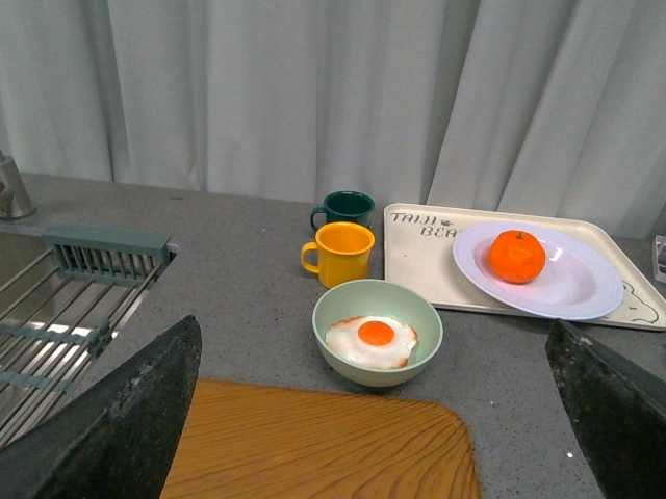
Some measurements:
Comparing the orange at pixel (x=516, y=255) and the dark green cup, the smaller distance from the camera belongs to the orange.
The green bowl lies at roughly 19.1 inches from the camera.
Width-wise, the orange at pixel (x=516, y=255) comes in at 2.9 inches.
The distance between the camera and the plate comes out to 23.2 inches.
